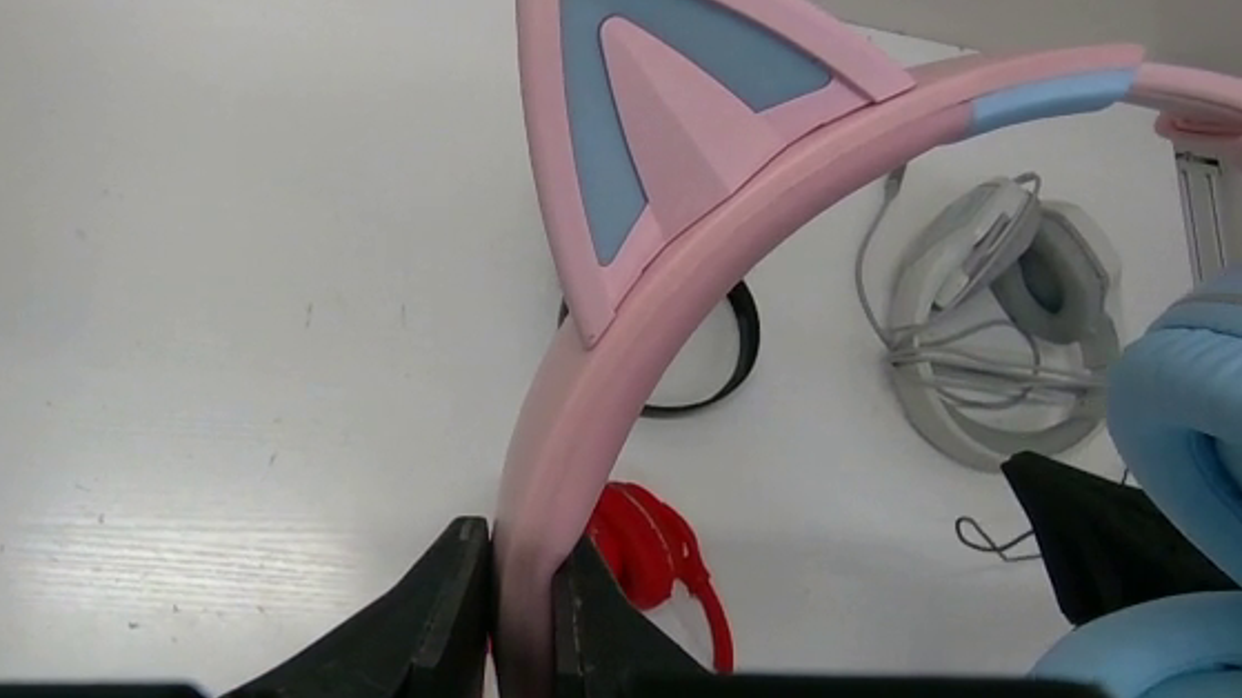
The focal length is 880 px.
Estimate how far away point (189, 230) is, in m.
0.59
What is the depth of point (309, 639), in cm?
55.9
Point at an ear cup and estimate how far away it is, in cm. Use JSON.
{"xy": [1052, 292], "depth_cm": 69.3}
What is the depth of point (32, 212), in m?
0.57
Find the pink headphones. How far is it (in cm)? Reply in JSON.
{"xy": [705, 112], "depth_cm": 10.5}
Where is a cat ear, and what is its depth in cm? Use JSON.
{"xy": [676, 67], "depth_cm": 10.4}
